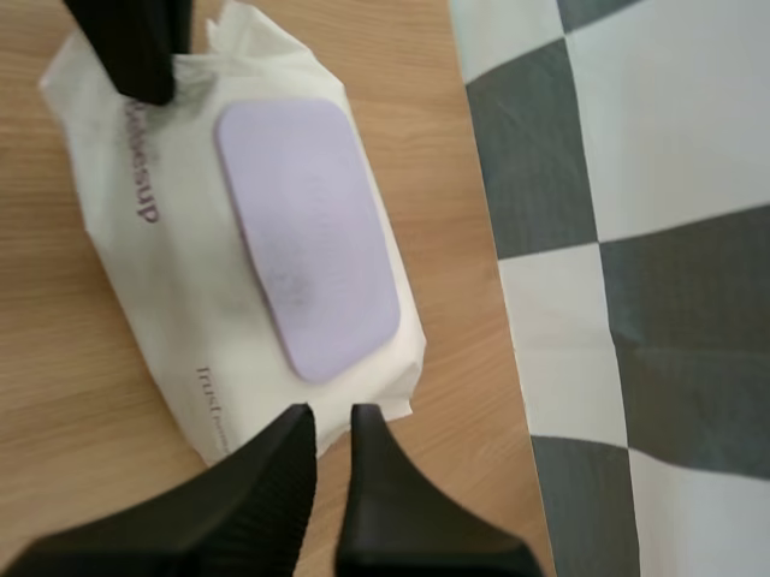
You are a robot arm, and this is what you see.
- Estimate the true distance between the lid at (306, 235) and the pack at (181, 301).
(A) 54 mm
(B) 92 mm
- A
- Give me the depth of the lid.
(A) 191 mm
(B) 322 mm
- A
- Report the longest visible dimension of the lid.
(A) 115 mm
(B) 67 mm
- A
